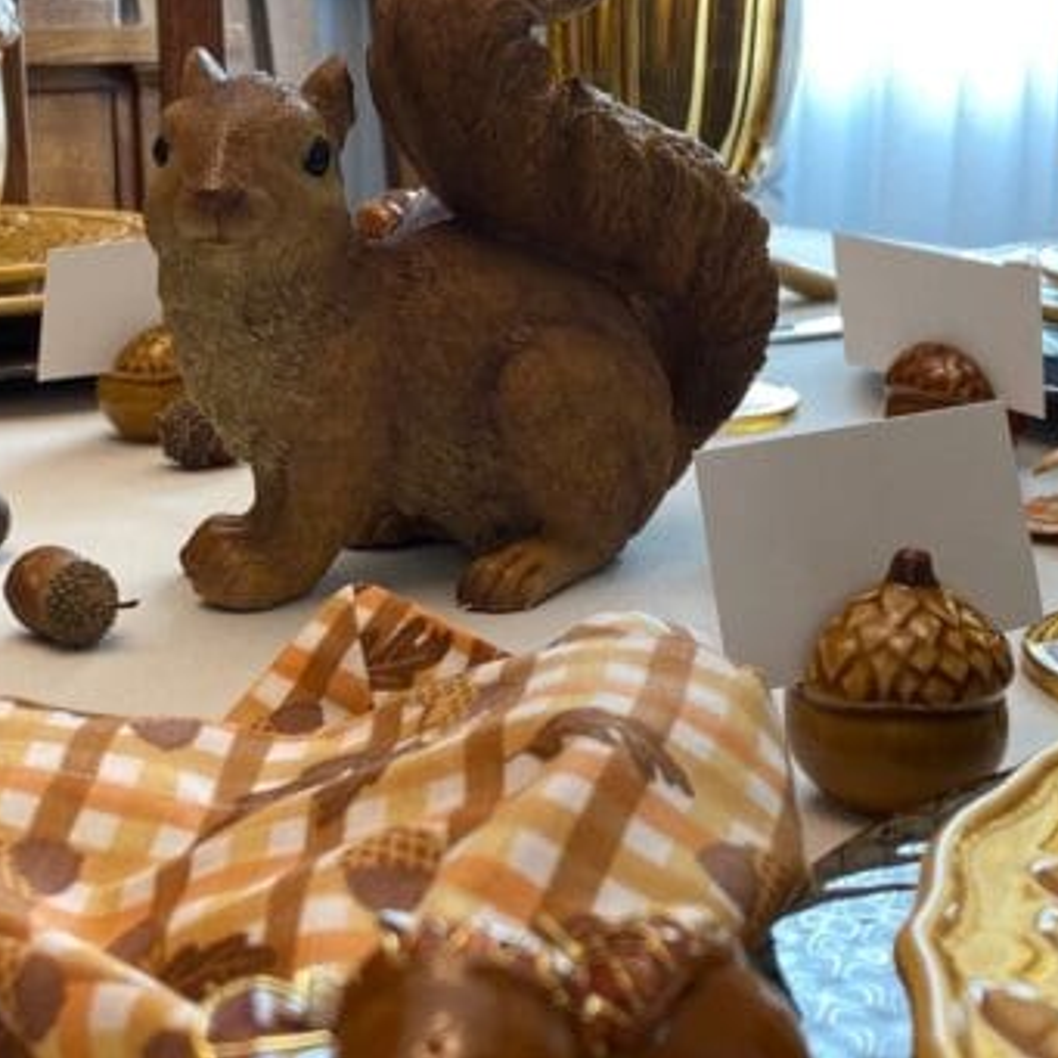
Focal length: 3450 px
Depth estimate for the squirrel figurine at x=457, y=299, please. About 844 millimeters
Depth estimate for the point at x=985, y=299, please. About 992 millimeters
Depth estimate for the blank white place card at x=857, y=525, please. About 762 millimeters
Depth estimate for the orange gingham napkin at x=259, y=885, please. About 601 millimeters
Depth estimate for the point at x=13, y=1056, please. About 565 millimeters
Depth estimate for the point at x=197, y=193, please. About 801 millimeters
